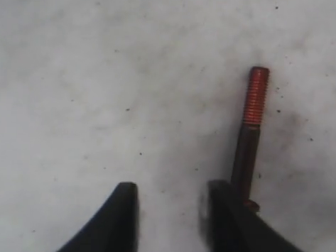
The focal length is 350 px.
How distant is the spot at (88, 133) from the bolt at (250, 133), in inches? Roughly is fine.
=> About 3 inches apart.
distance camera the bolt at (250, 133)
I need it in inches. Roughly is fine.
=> About 6 inches from the camera.
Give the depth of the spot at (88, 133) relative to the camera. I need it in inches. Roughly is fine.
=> It's about 7 inches away.
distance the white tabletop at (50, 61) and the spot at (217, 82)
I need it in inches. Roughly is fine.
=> Around 3 inches, point to point.
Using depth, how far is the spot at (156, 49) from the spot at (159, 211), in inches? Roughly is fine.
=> ~3 inches
